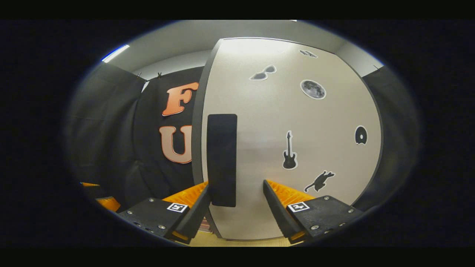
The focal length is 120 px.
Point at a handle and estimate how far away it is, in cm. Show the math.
Location: (222, 159)
Opposite edges: (207, 160), (236, 160)
Apparent size = 236 - 207 = 29 px
Real size ~ 3.0 cm
Distance = focal length * real size / apparent size = 120 * 3.0 / 29 = 12.4 cm
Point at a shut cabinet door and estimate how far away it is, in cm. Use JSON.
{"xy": [293, 122], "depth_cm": 14.5}
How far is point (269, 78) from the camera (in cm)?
15.0
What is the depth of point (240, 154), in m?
0.145
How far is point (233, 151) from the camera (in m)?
0.117
